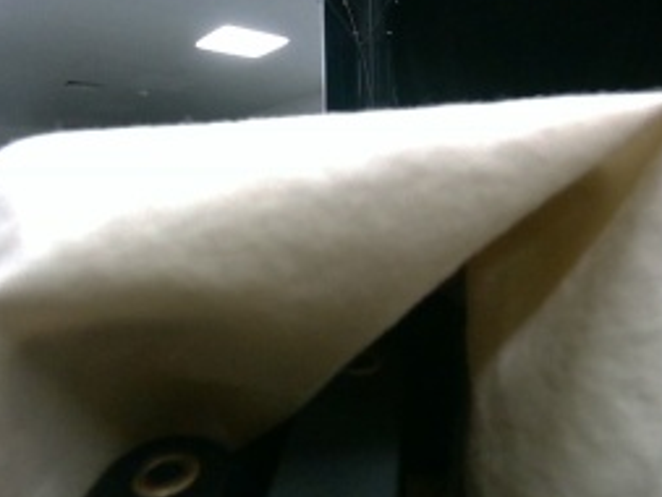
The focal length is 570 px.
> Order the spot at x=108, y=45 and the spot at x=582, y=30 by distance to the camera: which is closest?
spot at x=582, y=30
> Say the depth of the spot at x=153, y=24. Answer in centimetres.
478
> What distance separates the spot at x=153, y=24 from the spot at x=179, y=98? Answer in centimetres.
159
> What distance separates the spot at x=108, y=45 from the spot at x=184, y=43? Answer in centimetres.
64
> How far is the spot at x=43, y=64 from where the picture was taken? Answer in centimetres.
544
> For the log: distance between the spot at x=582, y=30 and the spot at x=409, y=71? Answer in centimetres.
54
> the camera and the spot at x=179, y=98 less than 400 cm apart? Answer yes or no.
no
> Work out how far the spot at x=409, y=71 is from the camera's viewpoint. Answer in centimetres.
157
